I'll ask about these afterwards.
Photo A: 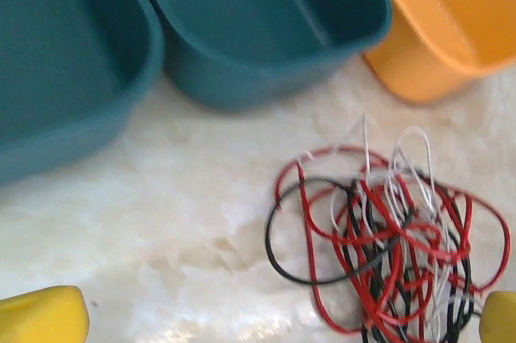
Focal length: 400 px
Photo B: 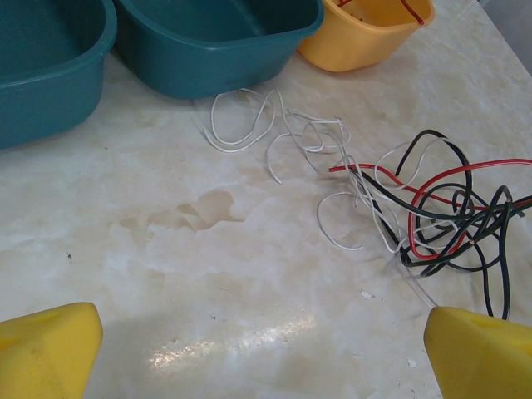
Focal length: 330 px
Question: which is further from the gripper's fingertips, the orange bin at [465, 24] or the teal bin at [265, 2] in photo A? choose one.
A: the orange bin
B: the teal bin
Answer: A

